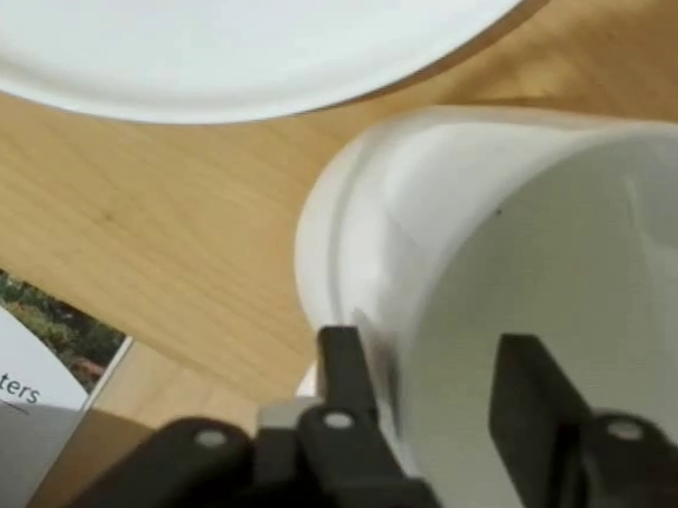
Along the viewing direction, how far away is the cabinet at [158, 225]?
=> 23.9 cm
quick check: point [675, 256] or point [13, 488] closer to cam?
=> point [675, 256]
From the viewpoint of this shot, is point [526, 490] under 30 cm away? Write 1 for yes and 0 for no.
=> 1
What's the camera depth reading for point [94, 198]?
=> 23.2 cm
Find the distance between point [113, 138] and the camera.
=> 22.9 cm
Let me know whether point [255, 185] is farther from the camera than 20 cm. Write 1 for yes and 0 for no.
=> 1
